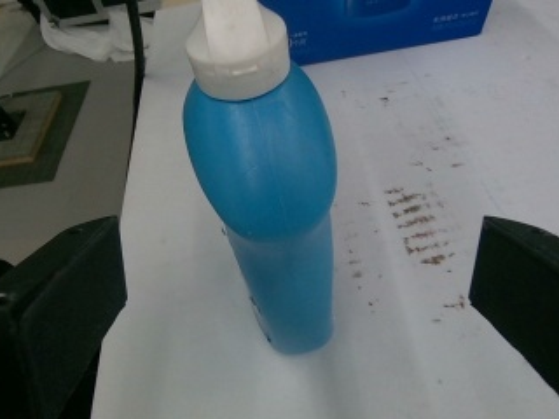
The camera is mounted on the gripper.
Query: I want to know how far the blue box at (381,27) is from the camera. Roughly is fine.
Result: Approximately 16 in.
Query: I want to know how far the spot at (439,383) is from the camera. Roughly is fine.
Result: Approximately 9 in.
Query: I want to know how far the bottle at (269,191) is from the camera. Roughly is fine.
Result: Approximately 5 in.
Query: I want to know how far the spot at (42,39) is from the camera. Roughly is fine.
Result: Approximately 82 in.
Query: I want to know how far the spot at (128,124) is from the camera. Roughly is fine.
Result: Approximately 59 in.
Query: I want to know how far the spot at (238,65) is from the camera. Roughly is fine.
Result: Approximately 4 in.
